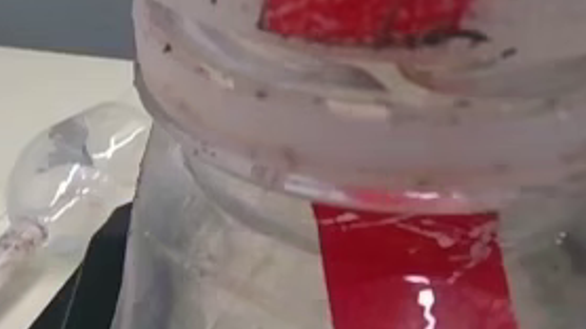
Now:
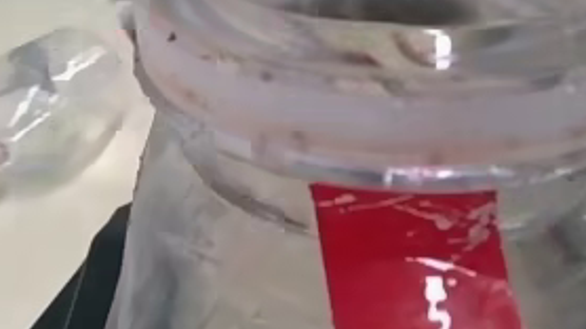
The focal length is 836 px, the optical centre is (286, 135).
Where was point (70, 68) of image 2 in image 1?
[111, 145]
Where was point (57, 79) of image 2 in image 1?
[99, 156]
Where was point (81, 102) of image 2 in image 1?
[119, 178]
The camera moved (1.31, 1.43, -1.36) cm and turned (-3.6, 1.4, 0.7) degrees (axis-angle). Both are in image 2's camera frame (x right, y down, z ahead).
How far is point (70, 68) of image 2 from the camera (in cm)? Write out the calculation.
Match in image 1: (111, 145)
Lens distortion: small
Without the rotation = (111, 145) rotated by (3.6, -1.4, -0.7) degrees = (89, 95)
Shift in y = 95 − 68 = 27 px
Pixels from centre = 95 − 135 = -40 px
Depth = (focal length × move down − pixels from centre × move ahead) ÷ shift = (836 × 1.43 − (-40) × (-1.36)) ÷ 27 = (1195.48 − 54.4) ÷ 27 = 1141.08 ÷ 27 = 42.3 cm
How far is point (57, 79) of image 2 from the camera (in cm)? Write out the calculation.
Match in image 1: (99, 156)
Lens distortion: small
Without the rotation = (99, 156) rotated by (3.6, -1.4, -0.7) degrees = (77, 106)
Shift in y = 106 − 79 = 27 px
Pixels from centre = 106 − 135 = -29 px
Depth = (focal length × move down − pixels from centre × move ahead) ÷ shift = (836 × 1.43 − (-29) × (-1.36)) ÷ 27 = (1195.48 − 39.44) ÷ 27 = 1156.04 ÷ 27 = 42.8 cm
